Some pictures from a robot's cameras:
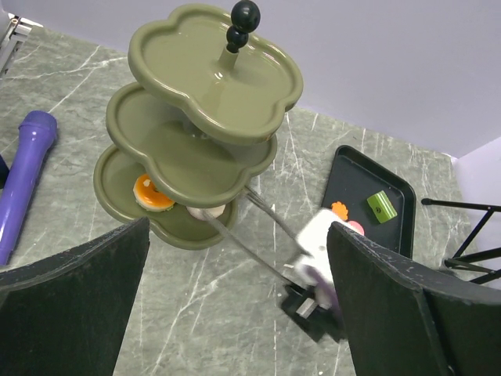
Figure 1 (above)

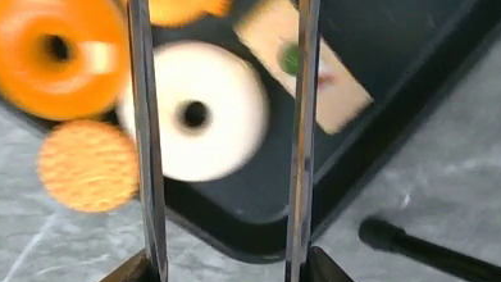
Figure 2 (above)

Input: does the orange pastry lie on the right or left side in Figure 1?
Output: Left.
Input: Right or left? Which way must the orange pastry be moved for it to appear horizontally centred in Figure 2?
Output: Right.
